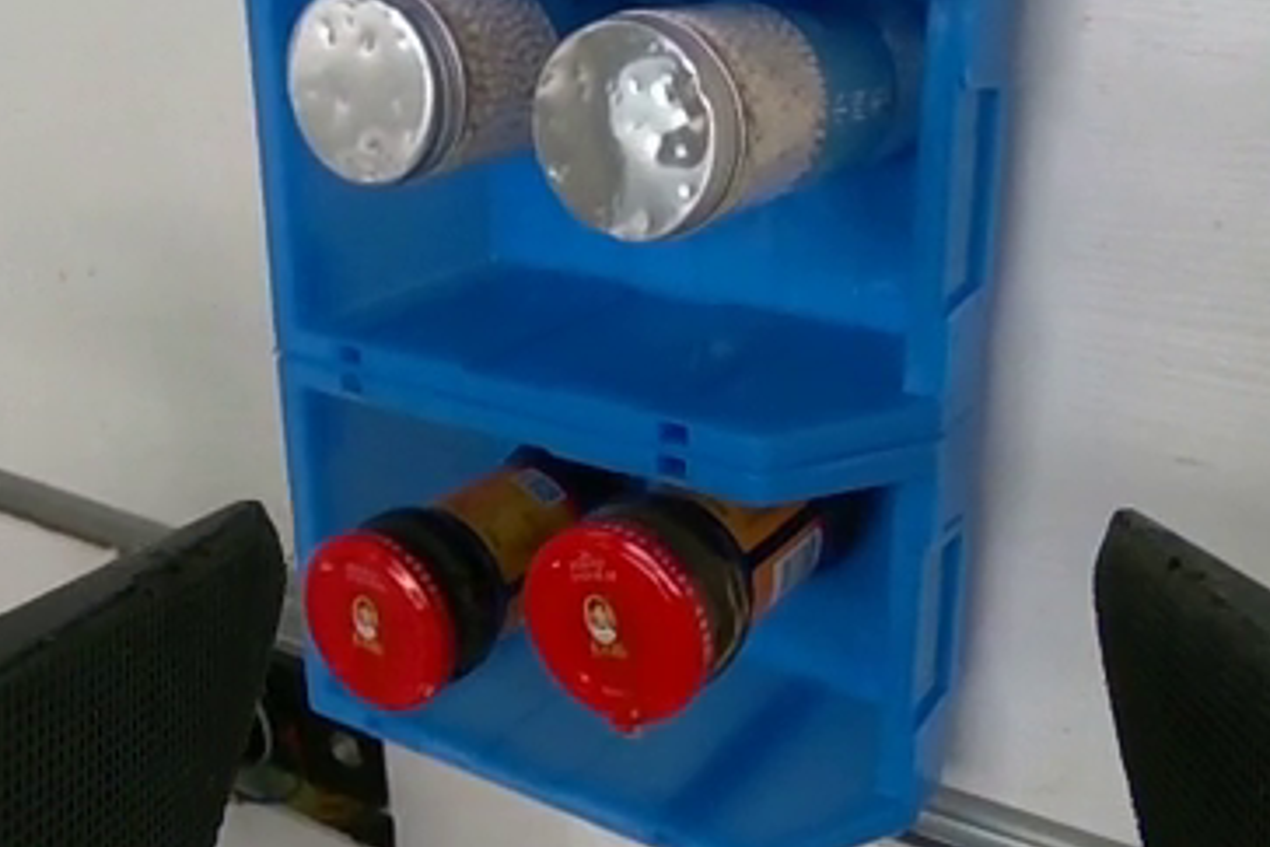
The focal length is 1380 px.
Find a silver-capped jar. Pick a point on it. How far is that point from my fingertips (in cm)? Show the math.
Where the fingertips would meet: pixel (684, 534), depth ≈ 14.9 cm
Silver-capped jar: pixel (676, 117), depth ≈ 34.0 cm
Ahead = object depth - fingertip depth = 34.0 - 14.9 = 19.1 cm
Right of the fingertips ≈ -1.0 cm
Down from the fingertips ≈ -8.2 cm
Straight-line distance = sqrt(ahead^2 + right^2 + down^2) = sqrt(19.1^2 + (-1.0)^2 + (-8.2)^2) = 20.8 cm
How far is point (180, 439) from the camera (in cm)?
72.7
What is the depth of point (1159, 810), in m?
0.13
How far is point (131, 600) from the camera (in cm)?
11.5
